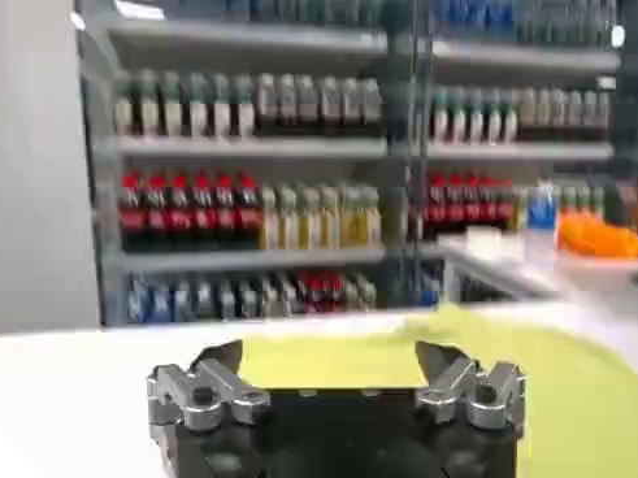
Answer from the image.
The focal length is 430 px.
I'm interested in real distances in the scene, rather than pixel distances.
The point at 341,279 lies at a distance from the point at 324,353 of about 0.97 meters.
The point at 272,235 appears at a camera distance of 1.39 meters.
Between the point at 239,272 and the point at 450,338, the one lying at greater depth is the point at 239,272.
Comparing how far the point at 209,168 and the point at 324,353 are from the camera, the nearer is the point at 324,353.
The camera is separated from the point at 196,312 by 1.39 meters.
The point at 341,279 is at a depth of 1.50 meters.
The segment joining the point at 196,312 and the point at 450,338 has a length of 1.00 meters.
